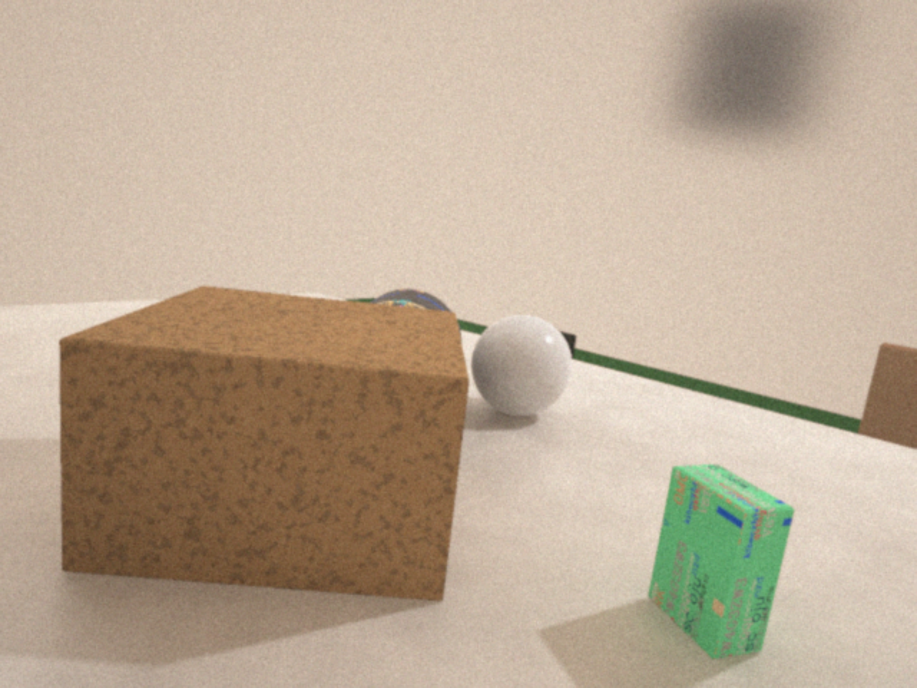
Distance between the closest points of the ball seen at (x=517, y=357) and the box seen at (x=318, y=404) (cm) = 7.4
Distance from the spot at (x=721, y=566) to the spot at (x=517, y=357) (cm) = 21.3
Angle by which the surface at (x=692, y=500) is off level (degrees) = 90
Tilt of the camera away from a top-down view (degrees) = 78
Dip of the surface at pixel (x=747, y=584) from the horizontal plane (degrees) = 90
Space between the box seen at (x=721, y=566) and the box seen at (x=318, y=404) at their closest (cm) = 7.6
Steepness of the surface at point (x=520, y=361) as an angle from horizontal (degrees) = 73
